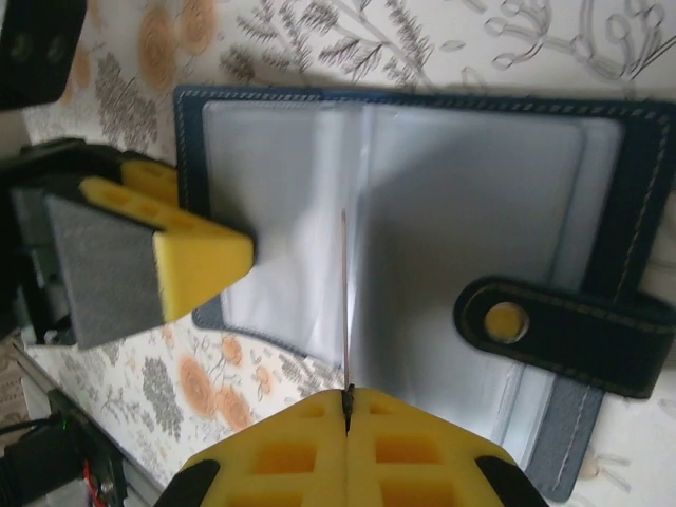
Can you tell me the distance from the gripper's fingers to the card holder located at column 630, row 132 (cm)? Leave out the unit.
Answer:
8.9
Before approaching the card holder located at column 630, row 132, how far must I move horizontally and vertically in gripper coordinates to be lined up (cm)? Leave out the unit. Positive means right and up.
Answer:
[6.3, 5.8]
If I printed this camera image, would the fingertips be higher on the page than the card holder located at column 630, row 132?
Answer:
no
